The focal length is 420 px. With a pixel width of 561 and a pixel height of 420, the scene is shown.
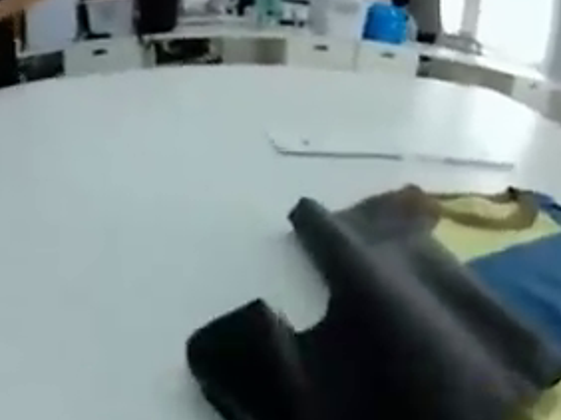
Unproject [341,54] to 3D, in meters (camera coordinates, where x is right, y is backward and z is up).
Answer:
(0.340, -2.263, 0.886)

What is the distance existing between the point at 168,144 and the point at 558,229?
0.384m

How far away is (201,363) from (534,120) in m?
0.896

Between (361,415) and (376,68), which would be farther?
(376,68)

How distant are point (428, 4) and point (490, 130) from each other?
3701 mm

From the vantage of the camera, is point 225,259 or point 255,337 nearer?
point 255,337

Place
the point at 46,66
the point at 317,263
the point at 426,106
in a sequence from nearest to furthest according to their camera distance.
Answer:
1. the point at 317,263
2. the point at 426,106
3. the point at 46,66

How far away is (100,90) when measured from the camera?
2.272 ft

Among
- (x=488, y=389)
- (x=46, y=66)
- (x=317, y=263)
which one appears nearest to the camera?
(x=488, y=389)

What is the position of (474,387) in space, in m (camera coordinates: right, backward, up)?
(0.078, -0.144, -0.067)

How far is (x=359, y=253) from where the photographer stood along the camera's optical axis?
213 millimetres

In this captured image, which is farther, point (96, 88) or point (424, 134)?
point (96, 88)

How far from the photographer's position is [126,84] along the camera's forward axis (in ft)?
2.420

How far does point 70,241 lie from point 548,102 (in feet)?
11.011

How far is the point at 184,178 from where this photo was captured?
355 millimetres

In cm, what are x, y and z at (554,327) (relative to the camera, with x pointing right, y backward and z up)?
(16.2, -20.4, -6.1)

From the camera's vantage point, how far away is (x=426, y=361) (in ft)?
0.505

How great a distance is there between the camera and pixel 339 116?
1.838 feet

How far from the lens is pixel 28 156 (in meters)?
0.411

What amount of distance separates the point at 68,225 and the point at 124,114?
30.7 centimetres

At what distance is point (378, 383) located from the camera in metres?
0.155

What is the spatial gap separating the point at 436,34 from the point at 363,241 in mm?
4114

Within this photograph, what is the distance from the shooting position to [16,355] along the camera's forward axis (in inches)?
6.71
